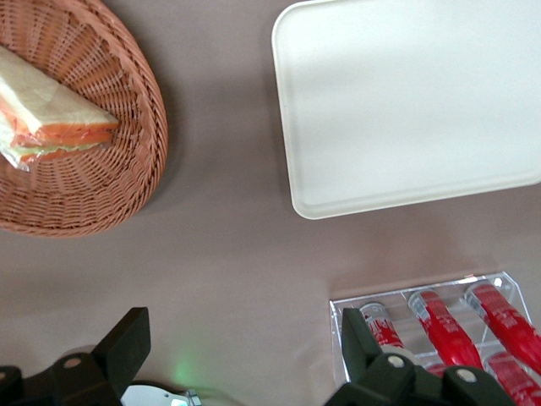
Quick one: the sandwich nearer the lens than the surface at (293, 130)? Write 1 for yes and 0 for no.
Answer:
1
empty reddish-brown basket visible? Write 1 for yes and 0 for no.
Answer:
0
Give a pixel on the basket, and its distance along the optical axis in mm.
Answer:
(111, 182), 415 mm
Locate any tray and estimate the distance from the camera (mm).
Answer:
(406, 101), 403 mm
